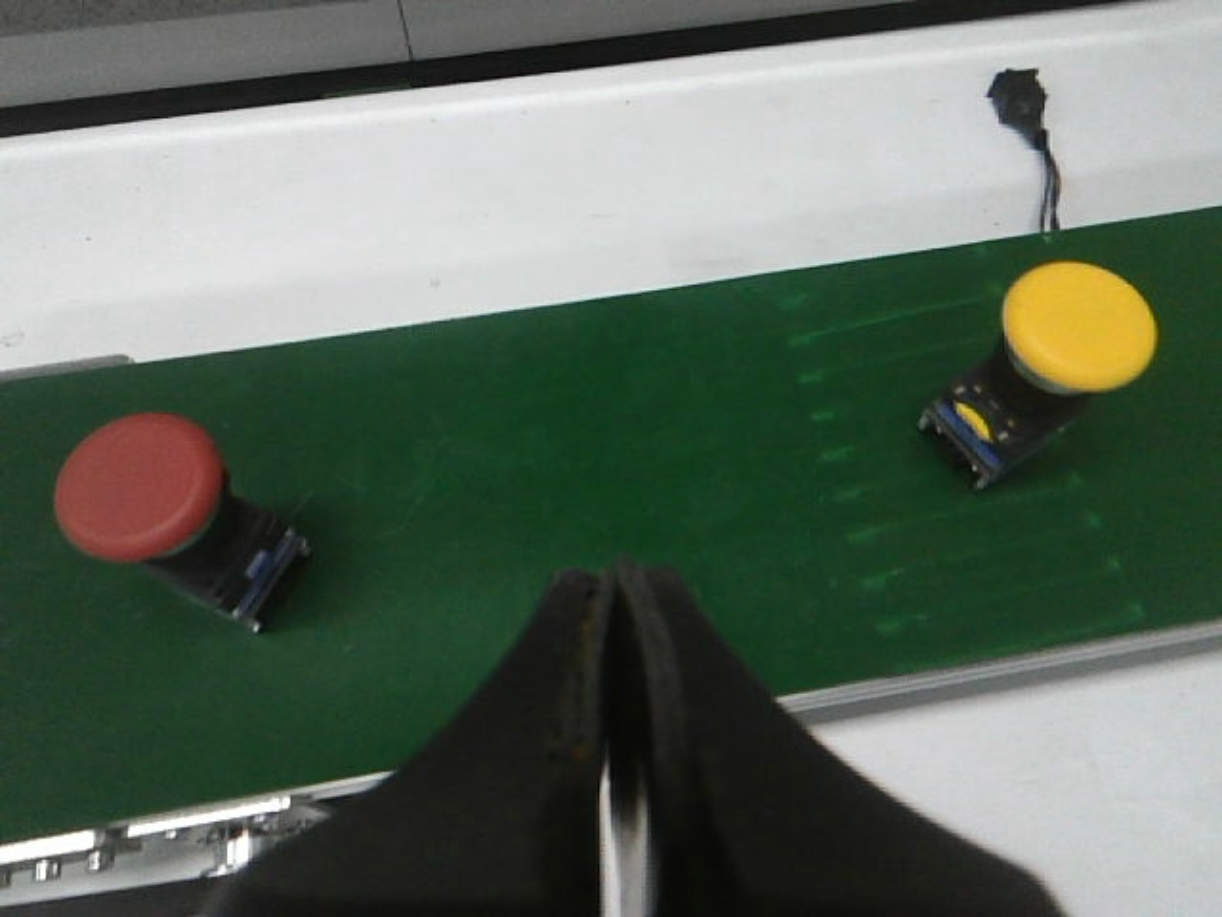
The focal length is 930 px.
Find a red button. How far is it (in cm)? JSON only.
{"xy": [138, 488], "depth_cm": 22.7}
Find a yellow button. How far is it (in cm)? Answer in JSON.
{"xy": [1079, 329], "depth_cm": 24.4}
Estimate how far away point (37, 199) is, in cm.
43.5
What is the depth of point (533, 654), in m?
0.095
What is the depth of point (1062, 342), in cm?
24.3
